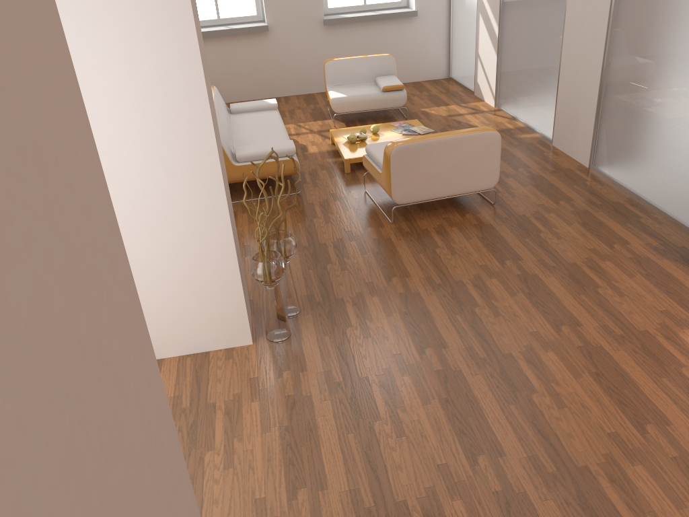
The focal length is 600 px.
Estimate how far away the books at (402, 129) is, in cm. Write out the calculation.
Endpoints: (391, 130), (412, 130)
Real span ≈ 23.0 cm
Span in the image = 412 − 391 = 21 px
Distance from the camera = focal length × real span ÷ span in the image = 600 × 23.0 ÷ 21 = 657.1 cm
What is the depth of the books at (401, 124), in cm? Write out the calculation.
Endpoints: (390, 124), (411, 124)
Real span ≈ 23.3 cm
Span in the image = 411 − 390 = 21 px
Distance from the camera = focal length × real span ÷ span in the image = 600 × 23.3 ÷ 21 = 665.7 cm
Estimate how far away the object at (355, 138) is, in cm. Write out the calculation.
Endpoints: (347, 140), (367, 136)
Real span ≈ 22.1 cm
Span in the image = √((367 − 347)² + (140 − 136)²) = 20 px
Distance from the camera = focal length × real span ÷ span in the image = 600 × 22.1 ÷ 20 = 663.0 cm
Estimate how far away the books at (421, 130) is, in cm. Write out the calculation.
Endpoints: (411, 128), (434, 130)
Real span ≈ 24.7 cm
Span in the image = √((434 − 411)² + (130 − 128)²) = 23 px
Distance from the camera = focal length × real span ÷ span in the image = 600 × 24.7 ÷ 23 = 644.3 cm
